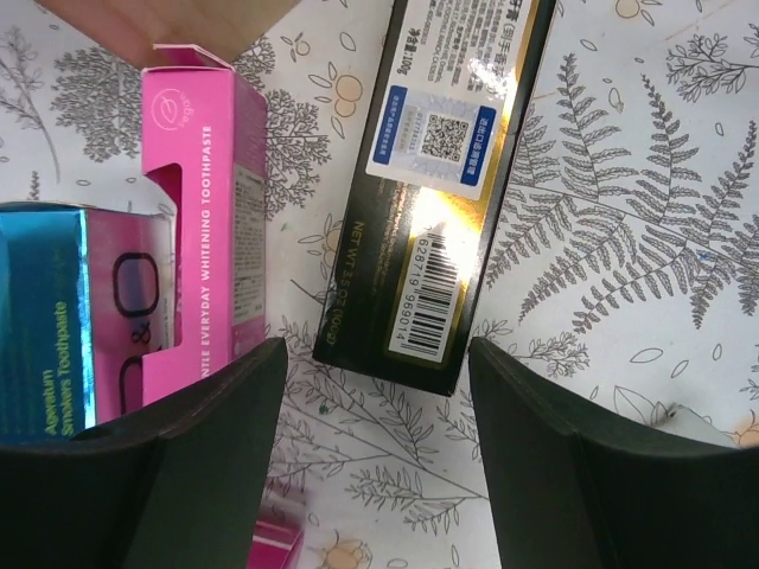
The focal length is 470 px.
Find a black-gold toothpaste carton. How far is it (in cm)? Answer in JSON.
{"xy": [459, 64], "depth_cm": 13.9}
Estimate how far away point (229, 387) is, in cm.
9.9
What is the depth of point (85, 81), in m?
0.19
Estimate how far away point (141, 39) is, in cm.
14.4
